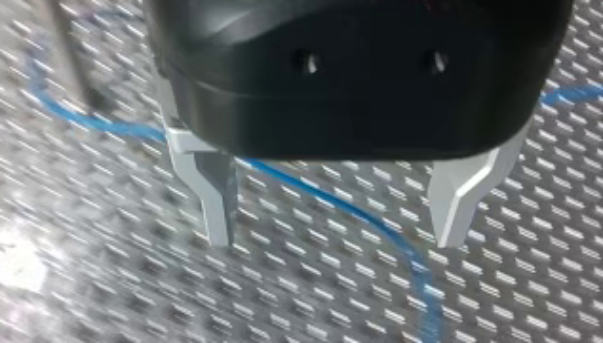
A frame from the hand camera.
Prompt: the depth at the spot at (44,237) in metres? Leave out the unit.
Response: 0.298

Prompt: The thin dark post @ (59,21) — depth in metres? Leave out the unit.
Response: 0.261

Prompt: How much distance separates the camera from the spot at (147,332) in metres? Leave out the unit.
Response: 0.289

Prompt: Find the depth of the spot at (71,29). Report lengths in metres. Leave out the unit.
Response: 0.345

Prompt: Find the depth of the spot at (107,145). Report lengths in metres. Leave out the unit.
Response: 0.323

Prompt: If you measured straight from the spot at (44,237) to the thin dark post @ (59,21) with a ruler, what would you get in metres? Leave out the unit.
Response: 0.110

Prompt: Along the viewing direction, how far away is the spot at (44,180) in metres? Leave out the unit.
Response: 0.309

